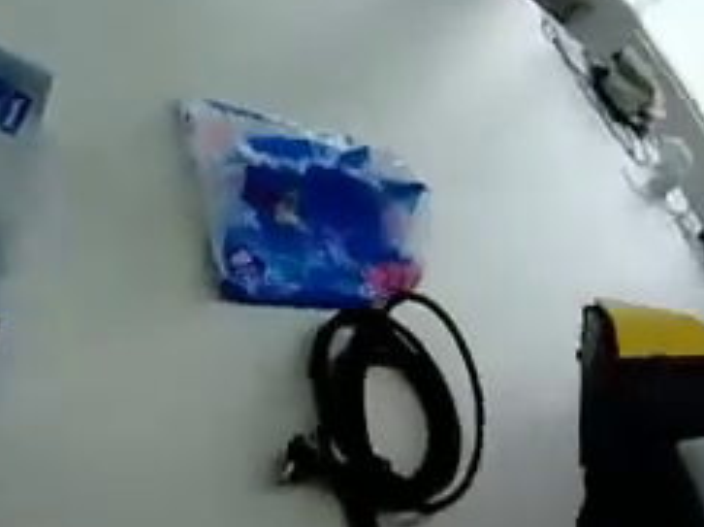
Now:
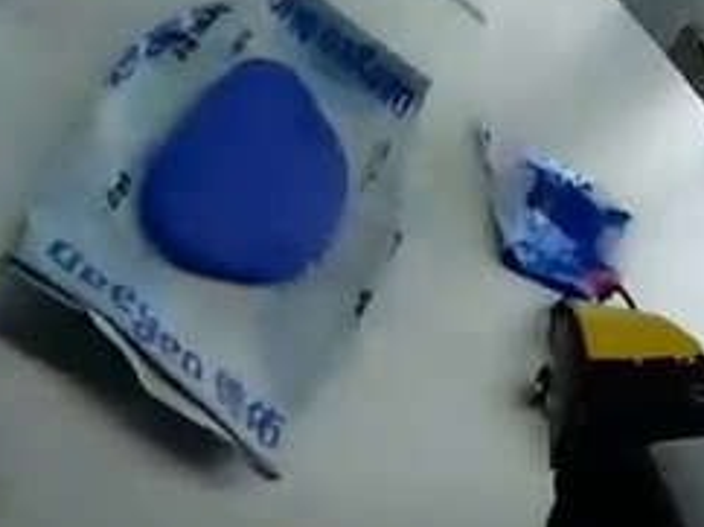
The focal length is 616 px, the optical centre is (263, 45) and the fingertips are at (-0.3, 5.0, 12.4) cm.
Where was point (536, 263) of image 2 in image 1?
[282, 282]
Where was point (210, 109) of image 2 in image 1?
out of view
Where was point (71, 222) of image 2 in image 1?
out of view
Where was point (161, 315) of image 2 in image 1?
out of view
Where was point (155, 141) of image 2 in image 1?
out of view
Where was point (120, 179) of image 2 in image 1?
out of view
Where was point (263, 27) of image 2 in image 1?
out of view
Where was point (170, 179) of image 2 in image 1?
out of view
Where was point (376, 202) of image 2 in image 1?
out of view
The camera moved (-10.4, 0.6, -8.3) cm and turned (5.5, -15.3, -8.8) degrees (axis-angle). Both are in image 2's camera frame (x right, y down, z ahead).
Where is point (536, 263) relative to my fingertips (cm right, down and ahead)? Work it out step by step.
Match in image 1: (282, 282)
Lens distortion: too large to triangulate
Depth ≈ 31.6 cm
Right of the camera ≈ 15.8 cm
Down from the camera ≈ 12.6 cm
Offset = (right, down, depth) − fingertips = (15.8, 12.6, 31.6) − (-0.3, 5.0, 12.4) = (16.1, 7.6, 19.2) cm
Is that point where the fingertips would close? no
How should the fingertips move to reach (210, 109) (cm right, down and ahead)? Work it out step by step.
Match in image 1: out of view, so can't triangulate
Depth ≈ 23.3 cm
Right of the camera = (x − centre x) × depth ÷ focal length = (210 − 263) × 23.3 ÷ 616 = -2.0 cm
Down from the camera = (y − centre y) × depth ÷ focal length = (109 − 45) × 23.3 ÷ 616 = 2.4 cm
Offset = (right, down, depth) − fingertips = (-2.0, 2.4, 23.3) − (-0.3, 5.0, 12.4) = (-1.7, -2.6, 10.9) cm
Is that point where the fingertips would close? no
